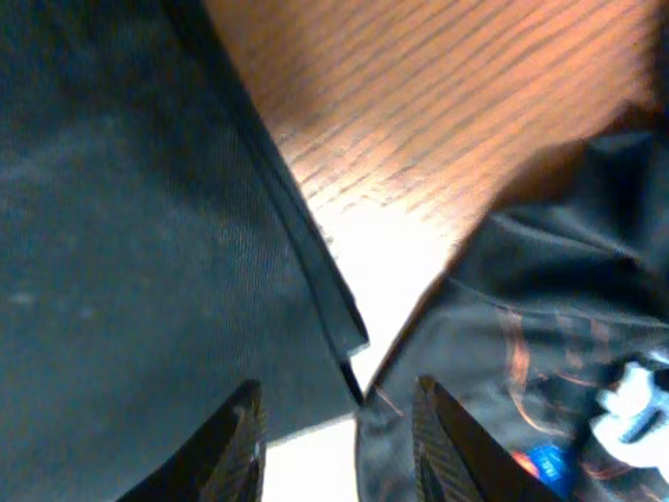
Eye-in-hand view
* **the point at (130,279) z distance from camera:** 13.5 centimetres
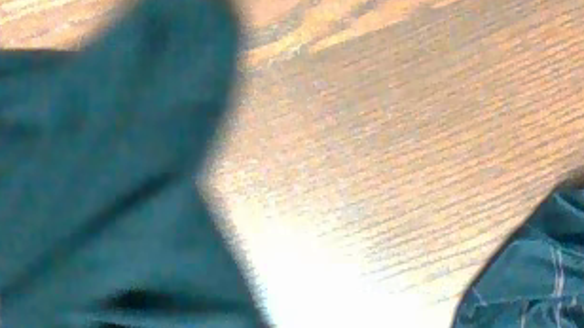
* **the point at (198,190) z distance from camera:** 37.7 centimetres
